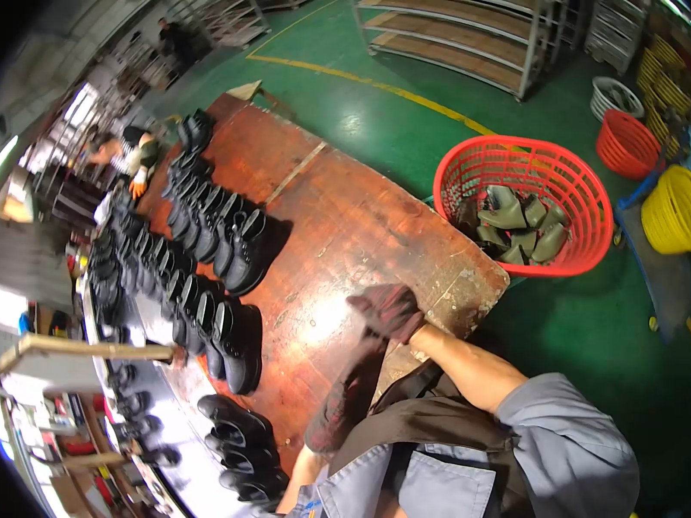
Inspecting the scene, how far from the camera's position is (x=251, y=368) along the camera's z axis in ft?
2.365

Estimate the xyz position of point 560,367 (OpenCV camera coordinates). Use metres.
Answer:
(1.157, 0.597, 1.007)

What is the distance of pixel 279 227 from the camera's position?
800 mm

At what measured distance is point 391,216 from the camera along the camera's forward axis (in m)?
0.749

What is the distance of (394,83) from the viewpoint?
184.0 centimetres

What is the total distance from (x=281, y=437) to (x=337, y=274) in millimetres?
541

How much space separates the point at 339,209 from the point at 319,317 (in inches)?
12.81

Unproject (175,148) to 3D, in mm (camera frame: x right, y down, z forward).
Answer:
(-1045, -663, 1274)

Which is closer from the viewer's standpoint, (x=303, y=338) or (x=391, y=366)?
(x=391, y=366)

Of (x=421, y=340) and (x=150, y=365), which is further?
(x=150, y=365)

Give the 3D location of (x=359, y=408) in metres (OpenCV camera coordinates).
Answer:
(0.018, 0.229, 0.362)

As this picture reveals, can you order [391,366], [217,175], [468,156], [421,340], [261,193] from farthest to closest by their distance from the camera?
[217,175]
[261,193]
[468,156]
[391,366]
[421,340]

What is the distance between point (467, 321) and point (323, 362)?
1.317 ft

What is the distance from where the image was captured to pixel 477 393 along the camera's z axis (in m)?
0.326

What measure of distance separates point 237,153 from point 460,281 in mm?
1024

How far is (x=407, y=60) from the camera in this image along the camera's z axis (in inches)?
69.18

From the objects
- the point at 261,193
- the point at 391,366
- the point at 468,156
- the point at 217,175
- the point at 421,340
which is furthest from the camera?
the point at 217,175

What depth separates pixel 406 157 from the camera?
1704 millimetres

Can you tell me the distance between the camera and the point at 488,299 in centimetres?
60.4

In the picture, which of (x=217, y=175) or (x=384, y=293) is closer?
(x=384, y=293)

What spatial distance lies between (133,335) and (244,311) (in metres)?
1.084

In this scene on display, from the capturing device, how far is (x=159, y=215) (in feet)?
3.765

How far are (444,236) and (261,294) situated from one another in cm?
57.8
